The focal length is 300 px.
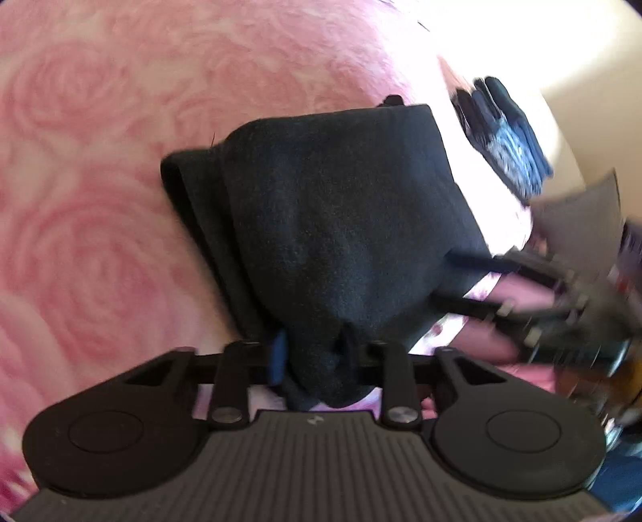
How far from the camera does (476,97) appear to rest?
628 millimetres

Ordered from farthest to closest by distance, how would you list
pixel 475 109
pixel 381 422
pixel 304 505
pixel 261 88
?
pixel 475 109 → pixel 261 88 → pixel 381 422 → pixel 304 505

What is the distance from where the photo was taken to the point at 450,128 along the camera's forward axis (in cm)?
56.9

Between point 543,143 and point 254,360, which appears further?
point 543,143

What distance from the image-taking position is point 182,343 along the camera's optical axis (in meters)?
0.157

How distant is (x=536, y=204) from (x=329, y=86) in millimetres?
935

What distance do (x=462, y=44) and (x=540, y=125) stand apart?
1.433ft

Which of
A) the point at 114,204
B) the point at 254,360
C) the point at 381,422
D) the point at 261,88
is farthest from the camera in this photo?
the point at 261,88

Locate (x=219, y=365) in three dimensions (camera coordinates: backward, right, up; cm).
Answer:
(-8.5, -3.1, -3.0)

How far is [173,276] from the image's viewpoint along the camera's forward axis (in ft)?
0.534

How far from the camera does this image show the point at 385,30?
55.6 centimetres

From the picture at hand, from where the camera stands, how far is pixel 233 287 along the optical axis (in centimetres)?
16.5

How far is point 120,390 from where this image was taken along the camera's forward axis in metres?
0.063

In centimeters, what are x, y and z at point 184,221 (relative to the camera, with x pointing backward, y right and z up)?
(-17.4, -8.5, 2.9)

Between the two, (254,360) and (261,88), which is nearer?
(254,360)

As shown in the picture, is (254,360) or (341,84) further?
(341,84)

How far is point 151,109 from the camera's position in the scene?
176 mm

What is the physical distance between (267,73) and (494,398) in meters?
0.333

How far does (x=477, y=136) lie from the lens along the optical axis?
2.021ft

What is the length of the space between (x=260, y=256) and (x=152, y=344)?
8.0 centimetres

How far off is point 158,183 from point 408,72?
23.36 inches

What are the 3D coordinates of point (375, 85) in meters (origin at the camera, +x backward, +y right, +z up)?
(-0.407, 0.088, 0.286)

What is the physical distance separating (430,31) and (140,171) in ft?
3.892
